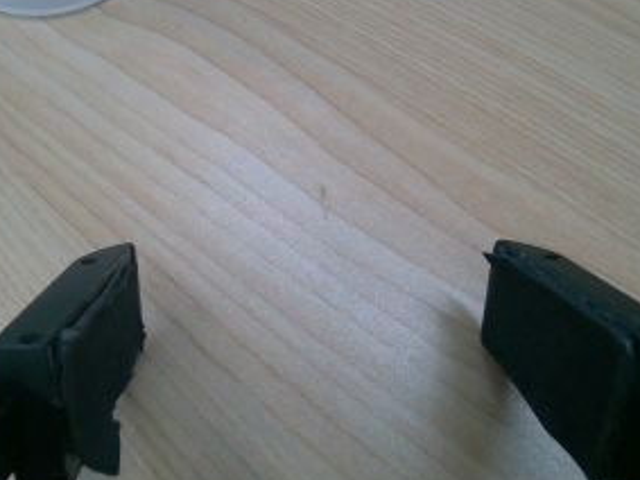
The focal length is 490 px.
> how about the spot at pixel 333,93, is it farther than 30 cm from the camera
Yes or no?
No.
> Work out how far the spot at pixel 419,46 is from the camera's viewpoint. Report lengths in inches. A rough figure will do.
The depth is 6 in.
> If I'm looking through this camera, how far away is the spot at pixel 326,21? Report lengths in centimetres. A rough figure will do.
About 16 cm from the camera.
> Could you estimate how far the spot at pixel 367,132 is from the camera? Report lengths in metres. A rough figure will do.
Estimated at 0.13 m.
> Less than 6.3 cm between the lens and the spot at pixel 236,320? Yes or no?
No.
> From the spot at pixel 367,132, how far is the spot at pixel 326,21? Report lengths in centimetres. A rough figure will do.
~5 cm
